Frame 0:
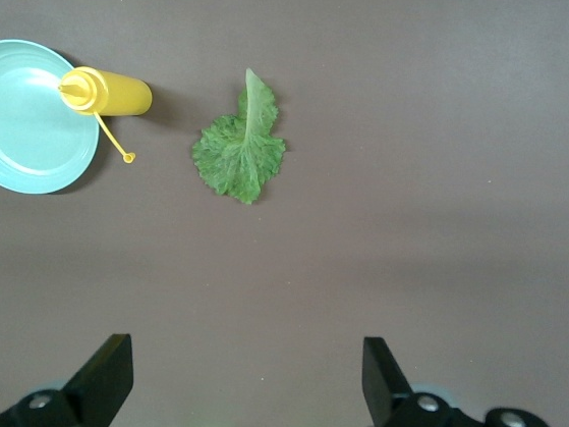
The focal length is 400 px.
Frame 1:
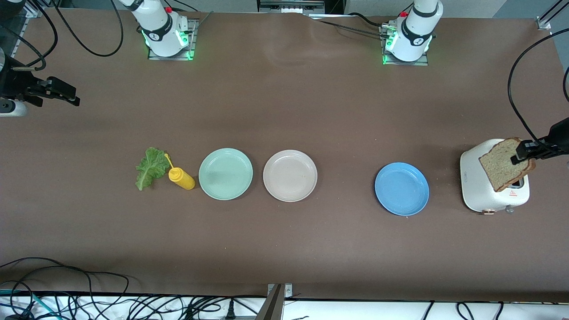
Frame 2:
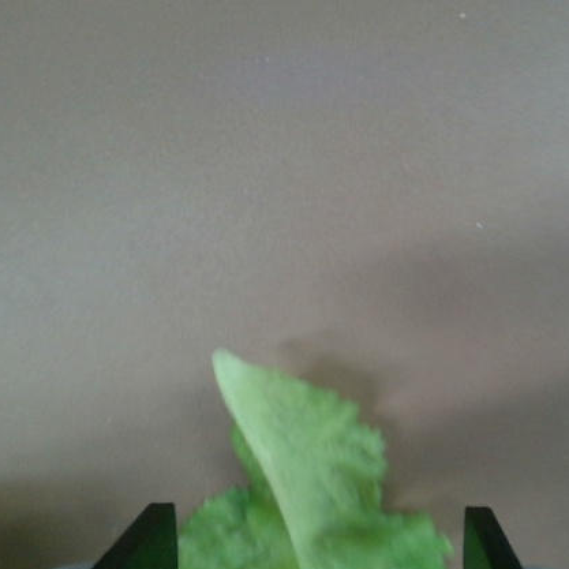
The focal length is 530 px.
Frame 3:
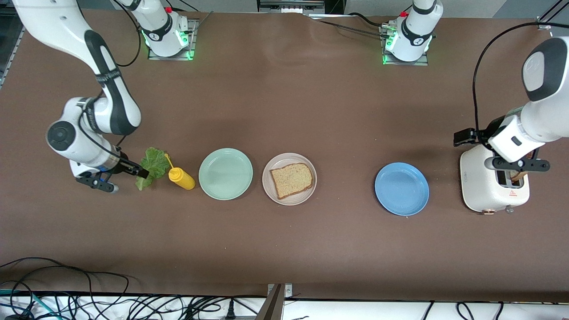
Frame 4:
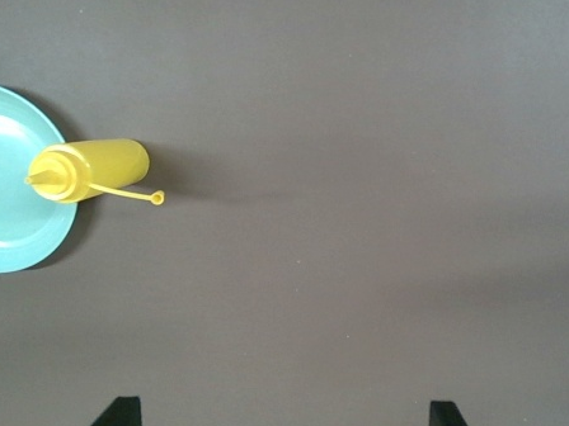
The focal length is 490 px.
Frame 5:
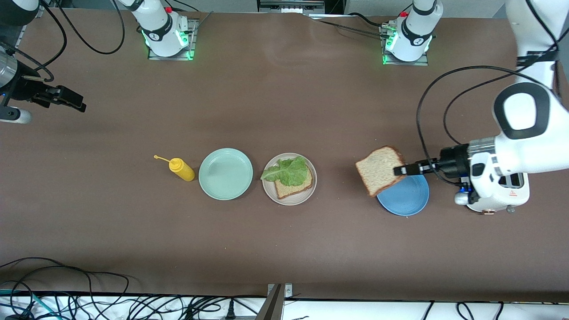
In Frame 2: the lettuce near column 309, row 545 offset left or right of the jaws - 0.6 centimetres left
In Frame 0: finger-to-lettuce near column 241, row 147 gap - 38.4 centimetres
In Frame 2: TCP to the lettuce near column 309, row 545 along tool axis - 2.0 centimetres
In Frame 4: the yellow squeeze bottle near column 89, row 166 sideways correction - 17.2 centimetres left
